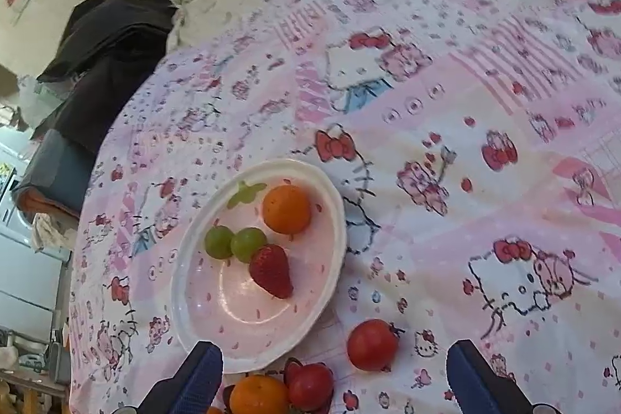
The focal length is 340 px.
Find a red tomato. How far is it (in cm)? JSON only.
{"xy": [374, 342], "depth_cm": 20.0}
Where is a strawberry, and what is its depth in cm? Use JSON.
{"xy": [269, 267], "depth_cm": 26.7}
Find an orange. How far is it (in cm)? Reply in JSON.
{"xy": [285, 205], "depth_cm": 27.5}
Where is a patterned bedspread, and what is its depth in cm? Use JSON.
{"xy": [542, 113], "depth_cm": 19.3}
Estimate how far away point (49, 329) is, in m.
1.812
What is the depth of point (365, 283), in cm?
23.5
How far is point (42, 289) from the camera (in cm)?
187.6
